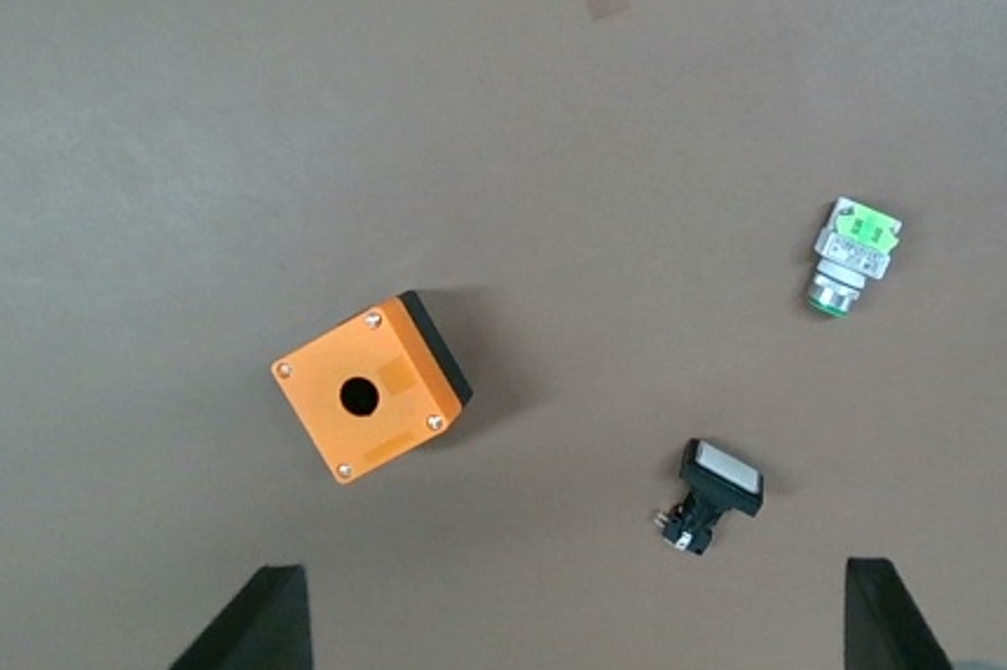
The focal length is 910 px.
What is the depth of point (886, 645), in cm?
12.2
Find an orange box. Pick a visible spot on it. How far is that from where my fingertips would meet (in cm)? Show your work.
Where the fingertips would meet: pixel (582, 583), depth ≈ 16.4 cm
Orange box: pixel (375, 387), depth ≈ 49.7 cm
Ahead = object depth - fingertip depth = 49.7 - 16.4 = 33.3 cm
Right of the fingertips ≈ -13.4 cm
Down from the fingertips ≈ 1.9 cm
Straight-line distance = √(ahead² + right² + down²) = √(33.3² + (-13.4)² + 1.9²) = 35.9 cm
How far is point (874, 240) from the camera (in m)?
0.503
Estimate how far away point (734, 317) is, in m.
0.538
